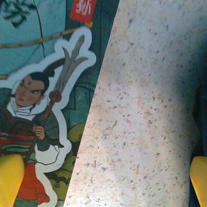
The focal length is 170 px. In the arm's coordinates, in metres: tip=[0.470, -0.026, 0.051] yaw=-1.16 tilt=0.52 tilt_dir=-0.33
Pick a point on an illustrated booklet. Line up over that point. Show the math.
Illustrated booklet: pixel (22, 65)
Going straight down, the gripper lands at: (89, 144)
Error right in the image ≈ -0.044 m
Error up in the image ≈ 0.056 m
Image right, in the arm's axes = (cos(yaw), sin(yaw)) = (cos(-1.16), sin(-1.16)) = (0.399, -0.917)
Image up, in the arm's axes = (-sin(yaw), cos(yaw)) = (0.917, 0.399)
Move = error right * image right + error up * image up = -0.044 * (0.399, -0.917) + 0.056 * (0.917, 0.399) = (0.034, 0.063) m
Target = tip + move = (0.470, -0.026) + (0.034, 0.063) = (0.504, 0.037) m
Length of the move = sqrt(0.034^2 + 0.063^2) = 0.072 m
Lined up before the move (within 0.02 m)? 0.072 >= 0.02, so no
